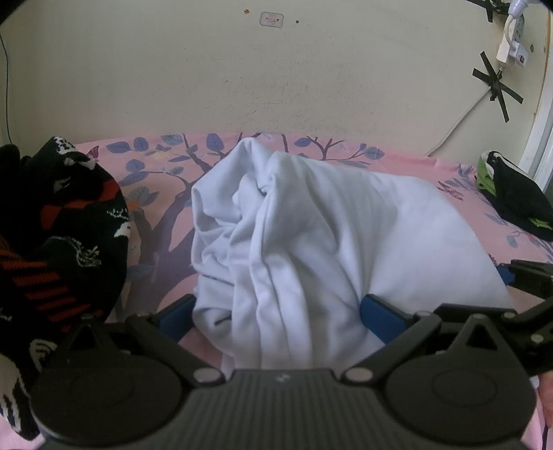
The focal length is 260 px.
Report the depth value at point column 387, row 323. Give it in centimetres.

Its depth is about 11.4 centimetres.

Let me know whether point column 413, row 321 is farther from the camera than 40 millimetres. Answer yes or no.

yes

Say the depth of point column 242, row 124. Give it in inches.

Approximately 16.3 inches.

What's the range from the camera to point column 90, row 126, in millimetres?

Roughly 345 millimetres.

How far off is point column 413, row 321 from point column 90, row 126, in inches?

Around 21.1 inches.

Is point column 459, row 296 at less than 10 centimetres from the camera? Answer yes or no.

no

